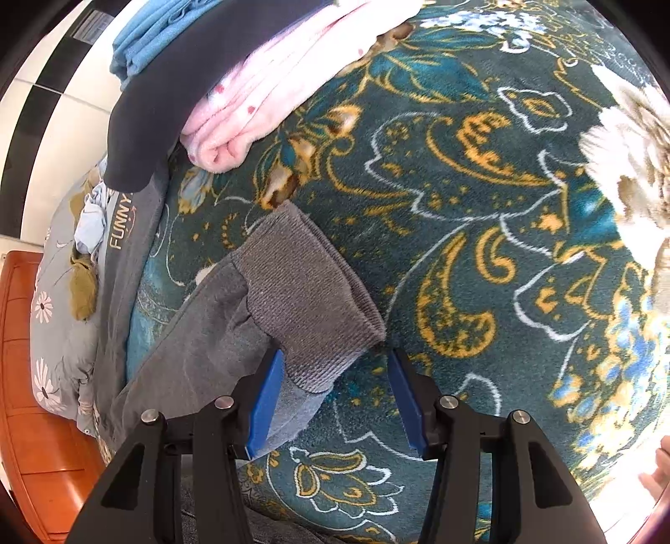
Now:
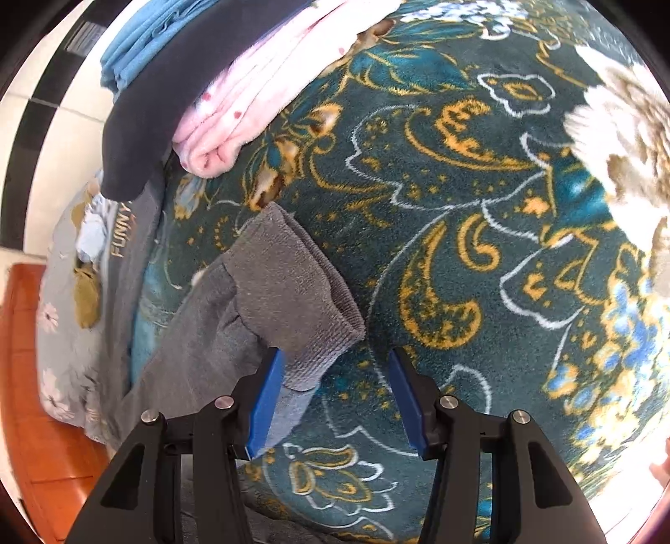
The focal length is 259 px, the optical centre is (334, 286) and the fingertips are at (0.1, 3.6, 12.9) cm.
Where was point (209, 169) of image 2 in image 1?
[218, 164]
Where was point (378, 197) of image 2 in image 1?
[398, 204]
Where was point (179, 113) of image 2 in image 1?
[191, 104]
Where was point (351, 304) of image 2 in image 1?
[370, 305]
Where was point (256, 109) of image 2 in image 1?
[271, 105]
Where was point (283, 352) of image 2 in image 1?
[299, 352]
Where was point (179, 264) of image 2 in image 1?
[182, 260]
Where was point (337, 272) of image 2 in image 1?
[356, 275]
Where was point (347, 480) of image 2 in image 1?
[354, 484]
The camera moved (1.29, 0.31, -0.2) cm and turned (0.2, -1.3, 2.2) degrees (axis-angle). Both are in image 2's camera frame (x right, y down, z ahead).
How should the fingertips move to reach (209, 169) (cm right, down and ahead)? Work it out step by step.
Same point in image 1: (218, 164)
Lens distortion: too large to triangulate
Estimated depth: about 20.9 cm
Right of the camera: about -12.1 cm
Down from the camera: about -11.3 cm
Offset = (right, down, depth) - fingertips = (-12.1, -11.3, 20.9) - (0.1, 3.6, 12.9) = (-12.2, -14.9, 8.0) cm
Would the fingertips close on that exact spot? no
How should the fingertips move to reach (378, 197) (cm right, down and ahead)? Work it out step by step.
Same point in image 1: (398, 204)
Lens distortion: small
With the camera's turn undone = (398, 204) rotated by (-0.2, 1.3, -2.2) degrees = (401, 202)
Parallax in x = 401 - 378 = 23 px
Pixels from centre = 401 - 334 = 67 px
Depth = (focal length * move right - pixels from centre * move ahead) / parallax = (259 * 1.29 - 67 * (-0.2)) / 23 = (334.11 - (-13.4)) / 23 = 347.51 / 23 = 15.1 cm
Right of the camera: about 2.7 cm
Down from the camera: about -5.5 cm
Offset = (right, down, depth) - fingertips = (2.7, -5.5, 15.1) - (0.1, 3.6, 12.9) = (2.6, -9.1, 2.2) cm
Would the fingertips close on that exact spot? no
